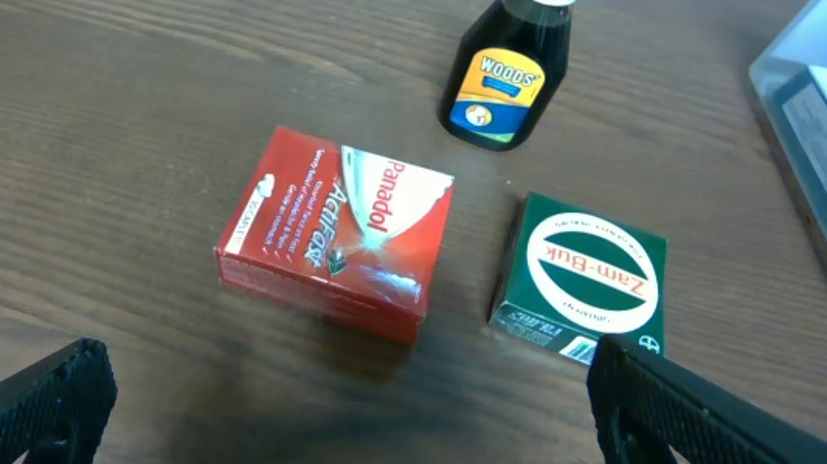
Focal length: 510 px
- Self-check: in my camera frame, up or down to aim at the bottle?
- up
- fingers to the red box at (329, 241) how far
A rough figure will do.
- 11 cm
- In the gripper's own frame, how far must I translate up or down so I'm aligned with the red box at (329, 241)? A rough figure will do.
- down: 4 cm
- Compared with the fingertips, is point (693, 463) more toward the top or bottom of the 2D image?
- bottom
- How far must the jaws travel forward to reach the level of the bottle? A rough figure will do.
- 17 cm
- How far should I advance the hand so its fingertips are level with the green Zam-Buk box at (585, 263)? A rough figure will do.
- 11 cm
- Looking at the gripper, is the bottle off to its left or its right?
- right
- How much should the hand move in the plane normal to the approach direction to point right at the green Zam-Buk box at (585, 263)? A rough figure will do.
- right: 11 cm, then down: 5 cm
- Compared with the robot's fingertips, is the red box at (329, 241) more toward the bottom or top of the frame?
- top
